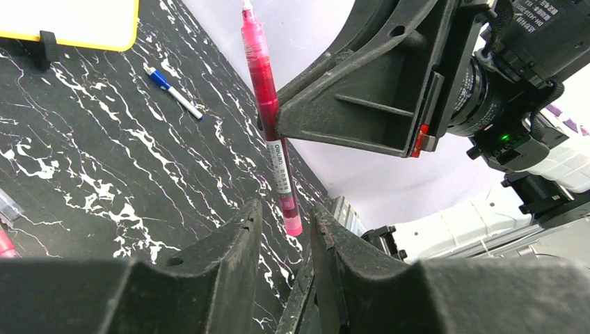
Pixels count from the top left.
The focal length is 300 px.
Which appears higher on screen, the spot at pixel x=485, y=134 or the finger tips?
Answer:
The spot at pixel x=485, y=134
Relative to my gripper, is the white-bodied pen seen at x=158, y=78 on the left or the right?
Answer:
Left
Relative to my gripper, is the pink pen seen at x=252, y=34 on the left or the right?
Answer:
Left
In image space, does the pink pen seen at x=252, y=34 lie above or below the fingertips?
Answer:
Above
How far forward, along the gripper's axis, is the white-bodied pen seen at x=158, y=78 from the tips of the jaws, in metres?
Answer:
About 0.332 metres
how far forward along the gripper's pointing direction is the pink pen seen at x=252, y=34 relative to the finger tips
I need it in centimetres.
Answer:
About 4.2 centimetres
